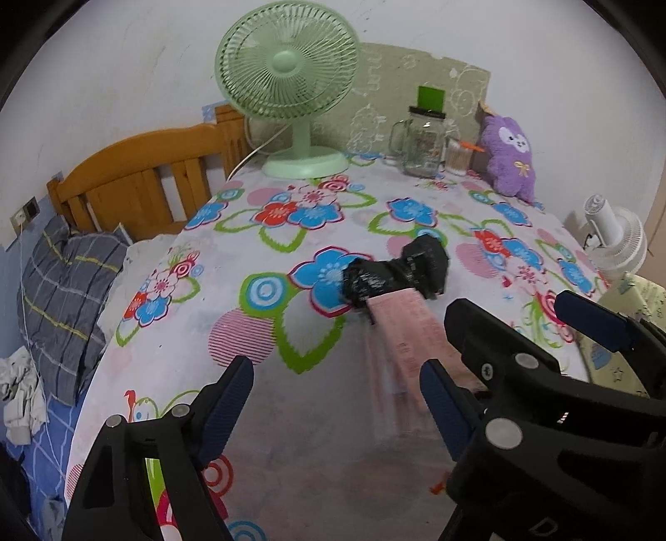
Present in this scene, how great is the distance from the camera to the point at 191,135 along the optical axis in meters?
0.460

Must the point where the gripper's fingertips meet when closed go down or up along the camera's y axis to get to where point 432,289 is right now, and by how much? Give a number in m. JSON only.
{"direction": "up", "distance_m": 0.036}

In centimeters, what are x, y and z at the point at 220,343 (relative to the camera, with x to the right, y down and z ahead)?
(-9.2, 4.1, 18.7)

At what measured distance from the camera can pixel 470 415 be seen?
0.065 m

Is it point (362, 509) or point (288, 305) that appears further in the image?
point (288, 305)

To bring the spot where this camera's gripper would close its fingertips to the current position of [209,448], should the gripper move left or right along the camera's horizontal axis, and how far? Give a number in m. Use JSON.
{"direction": "left", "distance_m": 0.040}

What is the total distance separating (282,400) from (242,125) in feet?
1.845

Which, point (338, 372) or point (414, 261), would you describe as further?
point (414, 261)

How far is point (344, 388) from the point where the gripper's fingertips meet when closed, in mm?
49

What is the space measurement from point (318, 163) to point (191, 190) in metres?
0.388

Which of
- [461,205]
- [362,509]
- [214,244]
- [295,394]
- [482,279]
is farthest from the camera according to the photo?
[461,205]

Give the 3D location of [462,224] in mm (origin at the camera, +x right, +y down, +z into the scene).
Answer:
(179, -95, 325)

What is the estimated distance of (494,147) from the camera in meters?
0.415

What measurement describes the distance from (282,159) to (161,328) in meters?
0.379

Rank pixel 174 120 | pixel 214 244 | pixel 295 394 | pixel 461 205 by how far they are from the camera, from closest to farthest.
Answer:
pixel 295 394 < pixel 214 244 < pixel 461 205 < pixel 174 120

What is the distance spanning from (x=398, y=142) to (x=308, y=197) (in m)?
0.313

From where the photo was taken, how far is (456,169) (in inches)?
19.06

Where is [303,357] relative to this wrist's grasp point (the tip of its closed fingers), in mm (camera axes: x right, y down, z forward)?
(-24, 14, 52)

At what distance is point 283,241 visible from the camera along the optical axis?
0.923 ft

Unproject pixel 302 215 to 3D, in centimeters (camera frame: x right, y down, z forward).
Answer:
(-4.4, -9.9, 32.3)

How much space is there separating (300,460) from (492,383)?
123 millimetres

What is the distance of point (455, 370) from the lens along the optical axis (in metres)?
0.137

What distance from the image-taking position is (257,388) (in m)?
0.164

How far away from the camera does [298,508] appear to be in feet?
0.355

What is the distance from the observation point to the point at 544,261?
278 millimetres

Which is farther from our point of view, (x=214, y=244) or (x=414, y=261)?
(x=214, y=244)

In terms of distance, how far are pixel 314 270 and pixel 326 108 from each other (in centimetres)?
27.5
